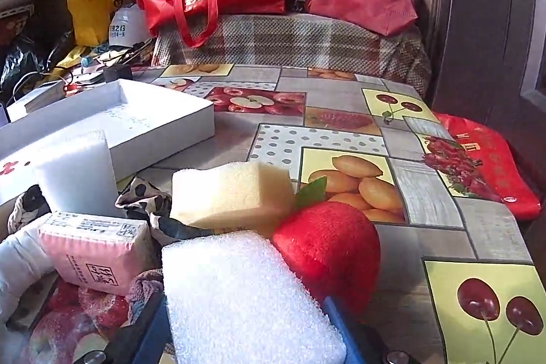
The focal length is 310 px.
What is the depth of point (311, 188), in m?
0.18
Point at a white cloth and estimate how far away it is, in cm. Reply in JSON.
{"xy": [8, 270], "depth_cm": 15.9}
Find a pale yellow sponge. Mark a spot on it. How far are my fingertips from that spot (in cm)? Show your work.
Where the fingertips would meet: pixel (248, 304), depth ~ 12.9 cm
Pale yellow sponge: pixel (233, 194), depth ~ 13.6 cm
Forward = object depth - fingertip depth = 13.6 - 12.9 = 0.7 cm
Right of the fingertips ~ -0.7 cm
Down from the fingertips ~ -4.8 cm
Distance = sqrt(forward**2 + right**2 + down**2) = sqrt(0.7**2 + (-0.7)**2 + (-4.8)**2) = 4.9 cm
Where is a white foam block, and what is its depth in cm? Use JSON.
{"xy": [245, 325], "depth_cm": 10.0}
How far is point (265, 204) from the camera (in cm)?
13.4
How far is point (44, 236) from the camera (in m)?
0.16
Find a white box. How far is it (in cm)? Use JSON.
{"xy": [131, 122], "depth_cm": 40.3}
